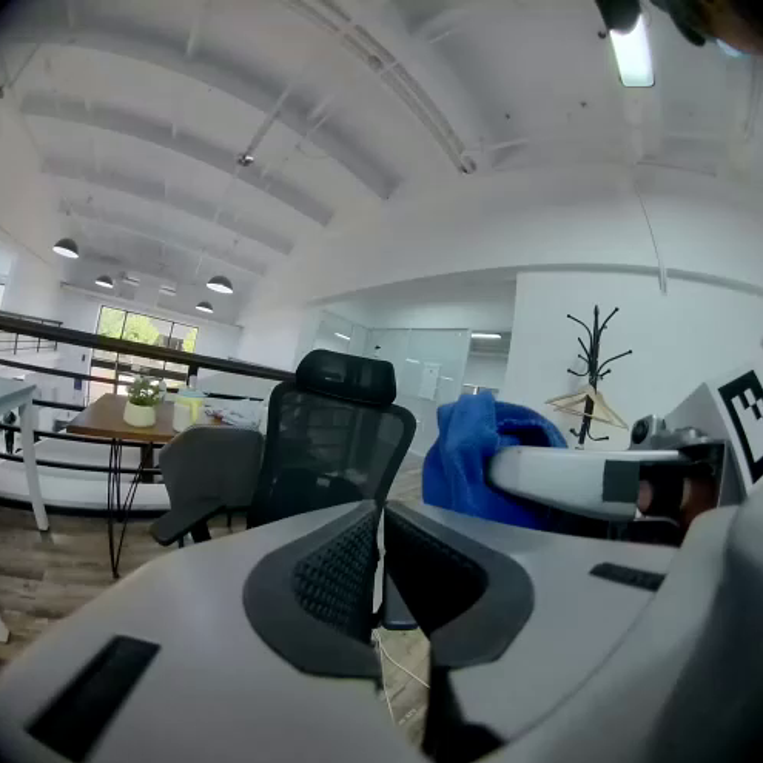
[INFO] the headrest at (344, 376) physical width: 164 millimeters
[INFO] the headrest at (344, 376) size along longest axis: 346 millimeters
